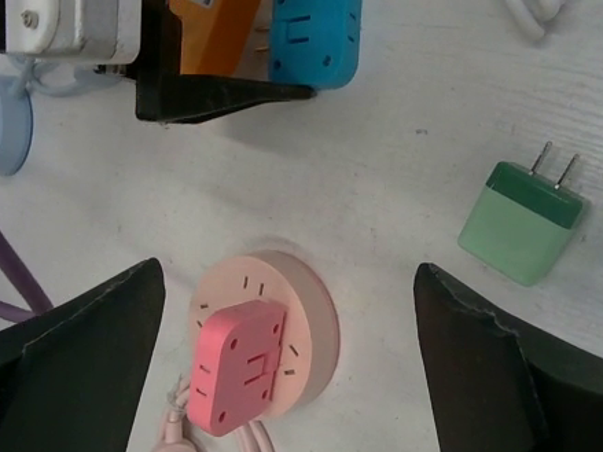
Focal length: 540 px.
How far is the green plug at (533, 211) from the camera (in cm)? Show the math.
Physical size ≈ 4.2 cm
Edges: (485, 186), (573, 232)
Size in pixels = √((573 − 485)² + (232 − 186)²) = 99 px
Distance from the camera = focal length × physical size ÷ size in pixels = 540 × 4.2 ÷ 99 = 22.9 cm
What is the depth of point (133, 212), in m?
0.432
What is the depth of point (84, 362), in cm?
9.7
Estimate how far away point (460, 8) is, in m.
0.277
